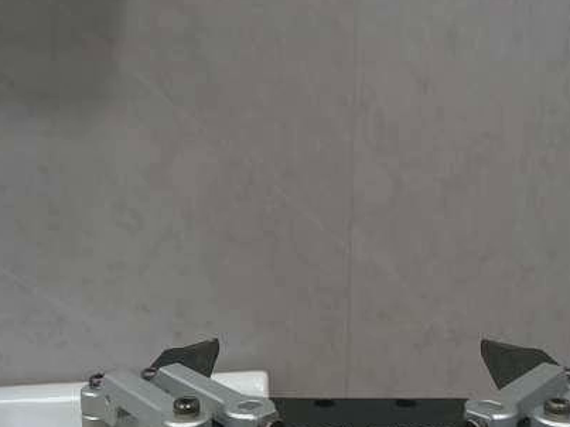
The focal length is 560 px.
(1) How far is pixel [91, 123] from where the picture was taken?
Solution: 437 mm.
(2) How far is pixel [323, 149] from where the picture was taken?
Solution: 452 mm.
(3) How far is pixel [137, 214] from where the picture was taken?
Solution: 462 mm.
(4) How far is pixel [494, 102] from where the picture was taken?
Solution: 447 mm.
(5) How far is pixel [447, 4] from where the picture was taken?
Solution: 420 mm.
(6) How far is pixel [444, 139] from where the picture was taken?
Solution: 455 mm.
